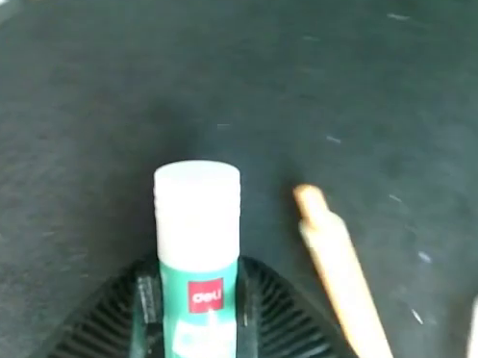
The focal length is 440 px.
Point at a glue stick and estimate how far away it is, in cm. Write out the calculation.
Location: (196, 193)
Edges: (163, 296), (234, 296)
Apparent span = 234 - 163 = 71 px
Actual span ≈ 1.9 cm
Distance = focal length · actual span / apparent span = 440 · 1.9 / 71 = 11.8 cm
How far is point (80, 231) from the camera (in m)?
0.13
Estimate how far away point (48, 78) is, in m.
0.12
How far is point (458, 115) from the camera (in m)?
0.13
